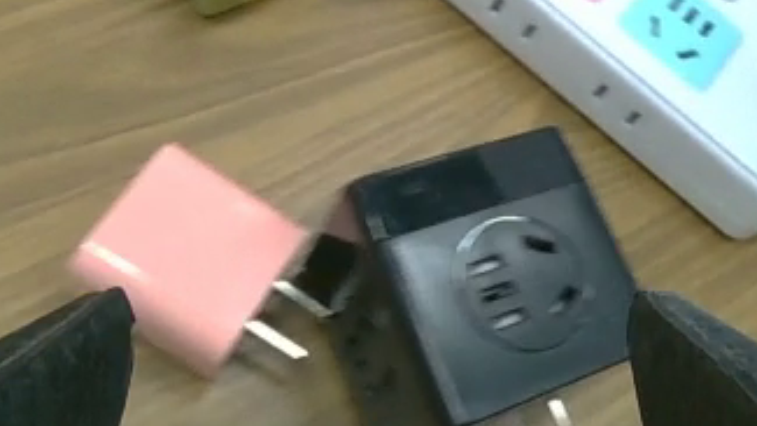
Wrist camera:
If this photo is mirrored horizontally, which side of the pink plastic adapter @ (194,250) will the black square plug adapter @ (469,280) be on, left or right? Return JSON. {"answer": "left"}
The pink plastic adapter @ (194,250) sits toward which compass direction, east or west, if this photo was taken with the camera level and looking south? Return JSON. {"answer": "east"}
